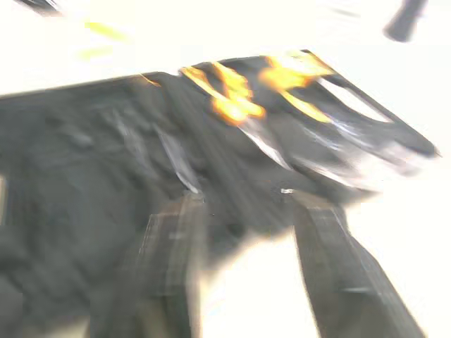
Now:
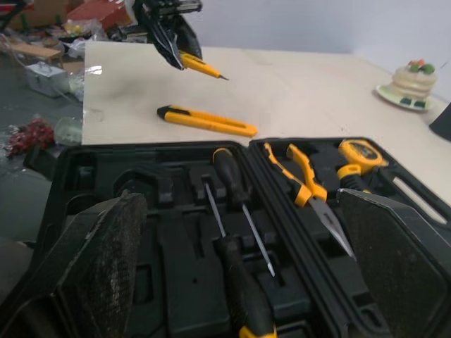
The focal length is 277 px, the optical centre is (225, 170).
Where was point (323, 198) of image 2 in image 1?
[259, 115]
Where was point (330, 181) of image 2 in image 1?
[267, 97]
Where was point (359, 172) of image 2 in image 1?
[296, 84]
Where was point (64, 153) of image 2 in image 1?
out of view
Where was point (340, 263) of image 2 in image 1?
[270, 175]
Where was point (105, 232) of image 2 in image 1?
on the gripper
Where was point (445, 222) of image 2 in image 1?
[382, 121]
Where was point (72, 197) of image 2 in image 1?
out of view
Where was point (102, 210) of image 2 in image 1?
on the gripper
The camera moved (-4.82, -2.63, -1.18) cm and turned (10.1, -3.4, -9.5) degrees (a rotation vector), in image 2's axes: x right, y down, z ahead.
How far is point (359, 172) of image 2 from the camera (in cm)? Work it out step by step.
Same point in image 1: (296, 84)
Lens distortion: small
With the camera's turn undone = (296, 84) rotated by (-10.1, 3.4, 9.5) degrees = (320, 148)
Parallax in x = 320 - 359 = -39 px
Pixels from centre = 320 - 225 = 95 px
Depth = (focal length * move right - pixels from centre * move ahead) / parallax = (277 * (-4.82) - 95 * (-1.18)) / (-39) = (-1335.14 - (-112.1)) / (-39) = -1223.04 / (-39) = 31.4 cm
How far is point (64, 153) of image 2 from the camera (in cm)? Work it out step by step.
Same point in image 1: out of view, so can't triangulate
Estimated depth ~ 26.5 cm
